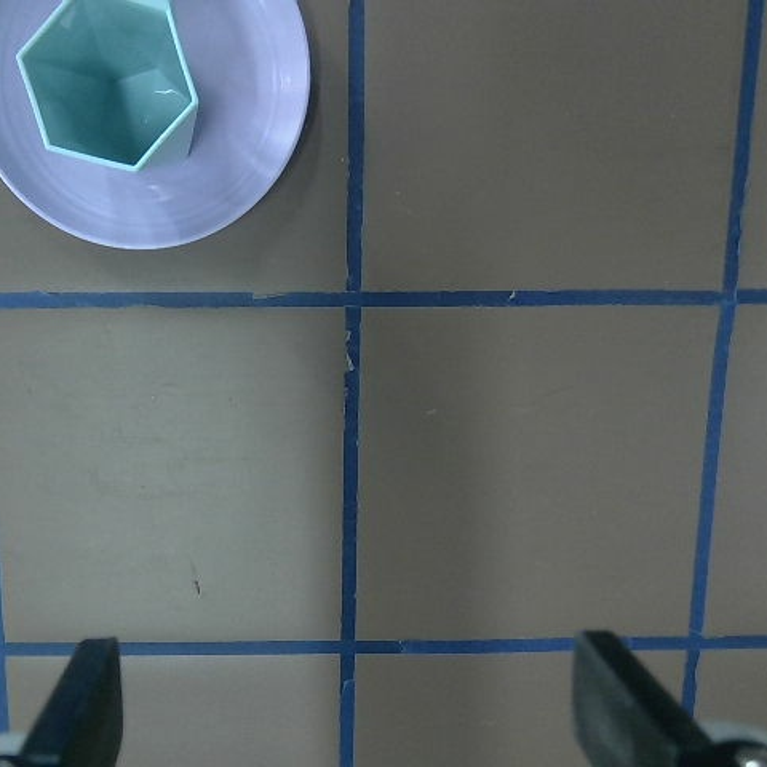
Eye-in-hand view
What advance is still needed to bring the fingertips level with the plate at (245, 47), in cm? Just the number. 31.7
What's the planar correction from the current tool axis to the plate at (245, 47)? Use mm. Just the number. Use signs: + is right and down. [-38, -229]
